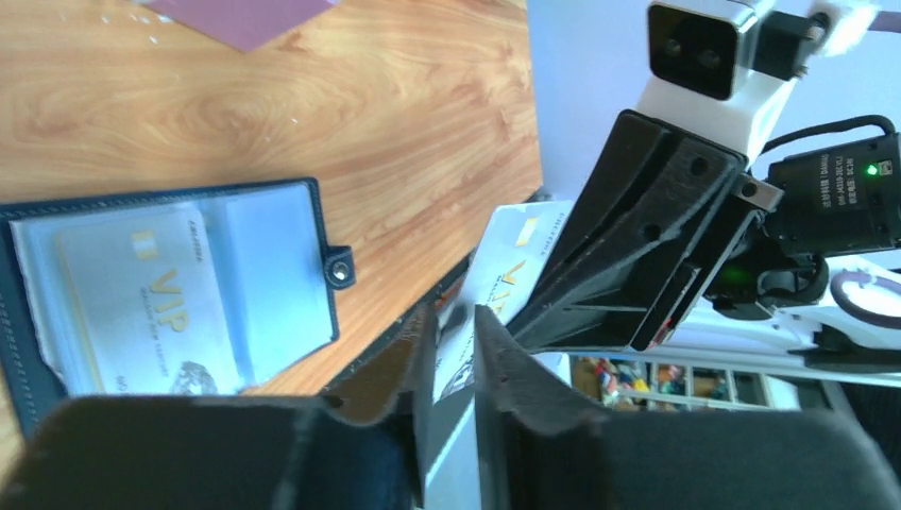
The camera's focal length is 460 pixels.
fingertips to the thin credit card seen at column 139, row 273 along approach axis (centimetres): 2.8
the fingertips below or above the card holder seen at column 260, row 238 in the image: below
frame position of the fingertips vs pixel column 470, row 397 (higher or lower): higher
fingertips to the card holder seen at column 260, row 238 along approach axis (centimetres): 7.3
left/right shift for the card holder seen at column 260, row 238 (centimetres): 9.9 to the left
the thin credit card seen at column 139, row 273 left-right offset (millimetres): 125 to the left
